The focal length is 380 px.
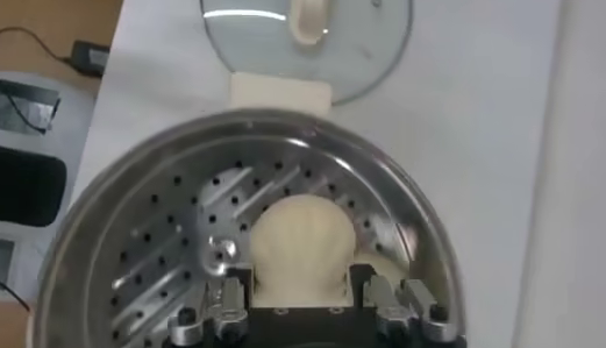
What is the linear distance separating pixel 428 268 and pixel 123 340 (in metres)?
0.254

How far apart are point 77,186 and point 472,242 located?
513mm

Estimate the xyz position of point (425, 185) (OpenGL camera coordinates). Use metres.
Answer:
(0.161, -0.016, -0.516)

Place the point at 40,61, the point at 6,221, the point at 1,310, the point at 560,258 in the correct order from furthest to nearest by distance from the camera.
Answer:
the point at 40,61
the point at 1,310
the point at 6,221
the point at 560,258

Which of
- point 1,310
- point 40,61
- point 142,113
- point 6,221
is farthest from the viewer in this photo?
point 40,61

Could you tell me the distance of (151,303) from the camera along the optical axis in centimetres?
31.0

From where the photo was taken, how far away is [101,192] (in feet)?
0.838

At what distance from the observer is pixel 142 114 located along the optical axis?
473 mm

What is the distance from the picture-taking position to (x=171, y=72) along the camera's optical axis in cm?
48.4

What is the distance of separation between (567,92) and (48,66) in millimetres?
1342

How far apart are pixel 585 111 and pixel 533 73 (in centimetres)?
8.3

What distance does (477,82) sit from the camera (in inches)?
21.37

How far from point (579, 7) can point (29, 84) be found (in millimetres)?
1145

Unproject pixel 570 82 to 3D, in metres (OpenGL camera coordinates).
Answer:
(0.365, 0.125, -0.542)

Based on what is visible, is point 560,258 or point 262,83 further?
point 560,258

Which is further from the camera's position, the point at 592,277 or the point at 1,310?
the point at 1,310

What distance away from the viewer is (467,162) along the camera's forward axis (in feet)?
1.735

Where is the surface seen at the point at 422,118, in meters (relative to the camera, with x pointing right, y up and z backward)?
(0.160, 0.075, -0.526)

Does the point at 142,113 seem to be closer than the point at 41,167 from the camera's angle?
Yes

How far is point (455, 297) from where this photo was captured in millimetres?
292

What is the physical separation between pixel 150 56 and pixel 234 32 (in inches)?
4.41

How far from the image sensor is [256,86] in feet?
0.958

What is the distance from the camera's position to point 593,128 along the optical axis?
54.2 centimetres
